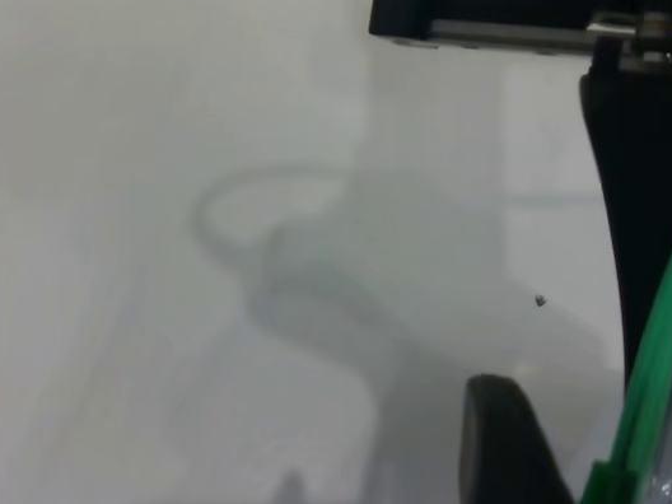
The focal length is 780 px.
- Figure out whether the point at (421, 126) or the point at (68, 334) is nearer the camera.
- the point at (68, 334)
